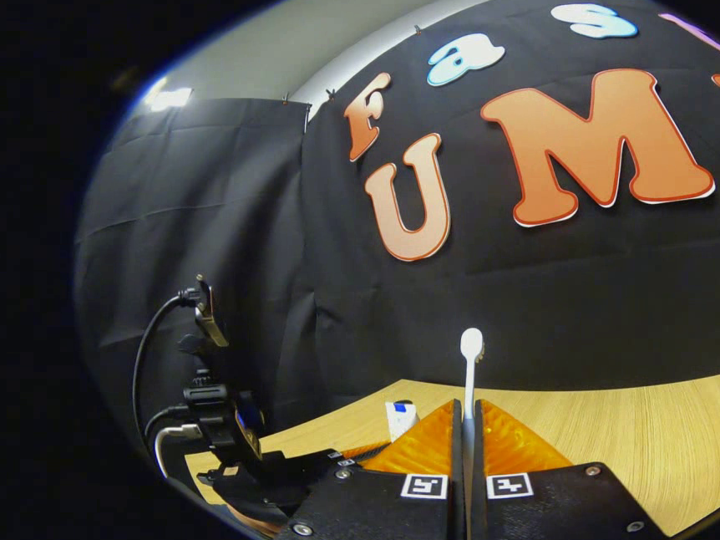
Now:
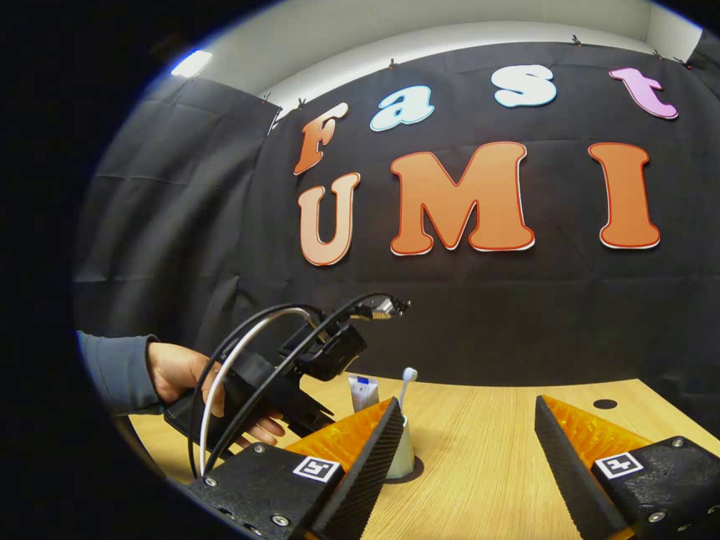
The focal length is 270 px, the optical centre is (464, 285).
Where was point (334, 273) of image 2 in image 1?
[436, 267]
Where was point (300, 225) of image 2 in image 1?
[375, 216]
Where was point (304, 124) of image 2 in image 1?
[344, 109]
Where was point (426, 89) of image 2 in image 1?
[480, 35]
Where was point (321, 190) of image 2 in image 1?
[390, 167]
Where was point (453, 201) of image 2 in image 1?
[591, 141]
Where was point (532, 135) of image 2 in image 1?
[646, 62]
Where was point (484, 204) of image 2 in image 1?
[636, 140]
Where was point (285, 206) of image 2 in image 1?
[350, 199]
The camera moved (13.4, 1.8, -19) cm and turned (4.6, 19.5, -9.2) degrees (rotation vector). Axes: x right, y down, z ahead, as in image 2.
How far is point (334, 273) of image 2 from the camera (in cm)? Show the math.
In image 1: (436, 267)
Lens distortion: too large to triangulate
Depth by eye ~ 72.5 cm
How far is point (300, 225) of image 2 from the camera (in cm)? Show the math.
In image 1: (375, 216)
Lens distortion: too large to triangulate
Depth by eye ~ 76.2 cm
